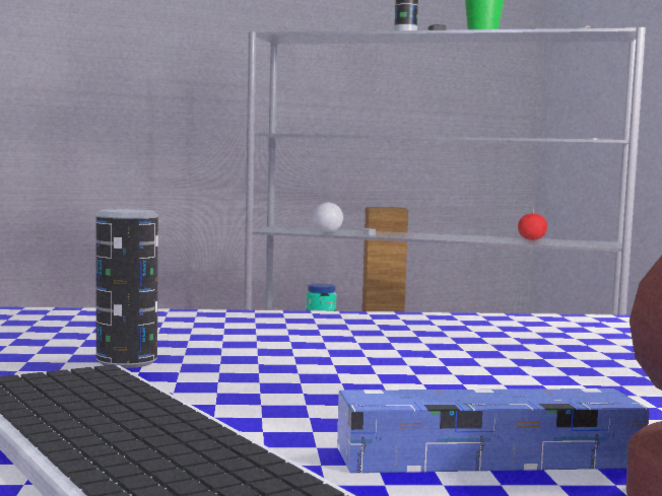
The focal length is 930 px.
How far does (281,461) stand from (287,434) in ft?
0.345

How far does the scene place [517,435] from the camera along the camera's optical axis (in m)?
0.555

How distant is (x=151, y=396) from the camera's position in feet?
2.086

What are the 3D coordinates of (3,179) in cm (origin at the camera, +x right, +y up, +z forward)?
(-100.0, 21.1, 280.1)

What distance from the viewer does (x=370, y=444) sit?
54.2 centimetres

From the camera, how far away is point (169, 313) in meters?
1.060

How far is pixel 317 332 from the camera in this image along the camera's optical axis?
97.6 centimetres

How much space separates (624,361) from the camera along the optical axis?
0.877m

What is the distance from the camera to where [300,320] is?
1.046 m

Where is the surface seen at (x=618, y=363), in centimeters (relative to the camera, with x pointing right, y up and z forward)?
(26.7, -10.8, 86.7)

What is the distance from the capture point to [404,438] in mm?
544

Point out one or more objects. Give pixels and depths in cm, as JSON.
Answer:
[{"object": "box", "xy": [486, 429], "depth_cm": 55.1}, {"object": "keyboard", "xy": [183, 483], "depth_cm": 46.9}, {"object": "can", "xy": [126, 287], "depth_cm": 77.7}]
